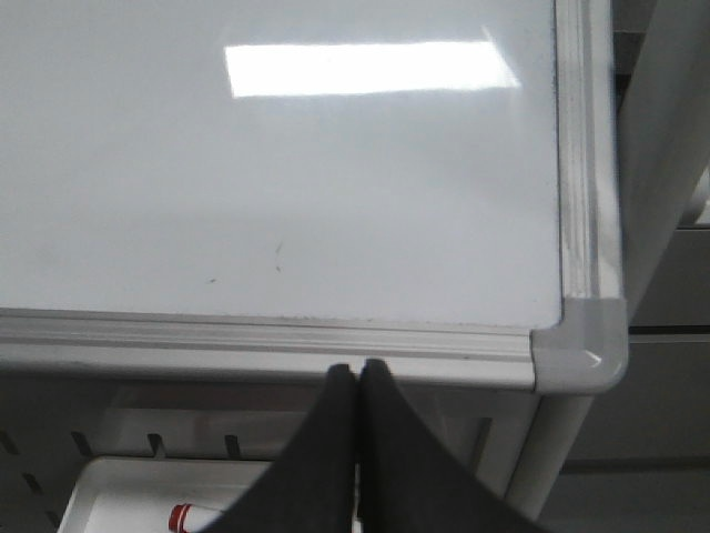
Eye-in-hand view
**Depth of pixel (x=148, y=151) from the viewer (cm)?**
Looks like 19.5 cm.

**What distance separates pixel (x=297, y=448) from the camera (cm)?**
Pixel (x=297, y=448) sits about 8.1 cm away.

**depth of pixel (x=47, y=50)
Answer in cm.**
It's about 19.9 cm away.

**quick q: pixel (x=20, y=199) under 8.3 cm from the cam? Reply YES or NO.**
NO

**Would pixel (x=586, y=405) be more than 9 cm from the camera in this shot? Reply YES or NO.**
YES

